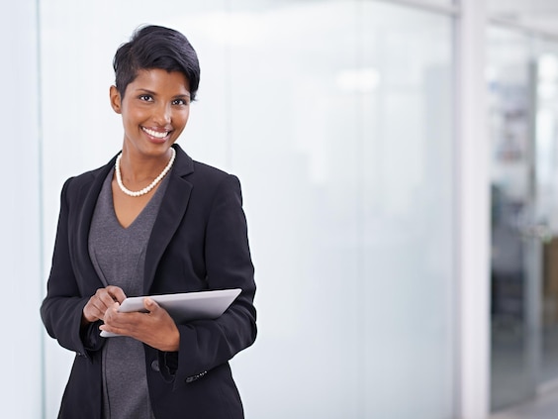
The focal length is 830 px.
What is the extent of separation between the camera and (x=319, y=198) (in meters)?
3.96

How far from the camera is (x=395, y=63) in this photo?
4.42 m

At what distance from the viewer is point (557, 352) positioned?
18.6ft

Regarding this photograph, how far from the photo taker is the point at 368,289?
430 centimetres

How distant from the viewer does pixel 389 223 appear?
444 centimetres

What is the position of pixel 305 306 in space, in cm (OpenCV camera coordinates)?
(12, 45, 390)

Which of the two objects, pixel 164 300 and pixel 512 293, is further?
pixel 512 293

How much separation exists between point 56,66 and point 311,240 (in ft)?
4.96

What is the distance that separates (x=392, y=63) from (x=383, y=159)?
1.69 ft

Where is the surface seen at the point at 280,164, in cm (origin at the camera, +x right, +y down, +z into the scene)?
(1, -20, 373)

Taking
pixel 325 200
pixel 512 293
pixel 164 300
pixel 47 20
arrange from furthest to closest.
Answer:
pixel 512 293
pixel 325 200
pixel 47 20
pixel 164 300

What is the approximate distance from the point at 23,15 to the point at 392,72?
219 centimetres

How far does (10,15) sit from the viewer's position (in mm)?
2668

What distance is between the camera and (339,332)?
4114mm

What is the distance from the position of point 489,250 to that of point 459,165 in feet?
1.93

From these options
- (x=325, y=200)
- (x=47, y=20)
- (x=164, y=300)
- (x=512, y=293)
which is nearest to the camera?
(x=164, y=300)

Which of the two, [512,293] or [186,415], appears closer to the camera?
[186,415]

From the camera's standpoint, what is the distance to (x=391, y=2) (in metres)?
4.37

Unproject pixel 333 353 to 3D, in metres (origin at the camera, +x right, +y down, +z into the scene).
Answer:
(0.27, 0.70, 4.08)

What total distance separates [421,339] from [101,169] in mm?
3029

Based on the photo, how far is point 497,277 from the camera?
17.0ft

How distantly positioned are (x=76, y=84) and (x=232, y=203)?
1285mm
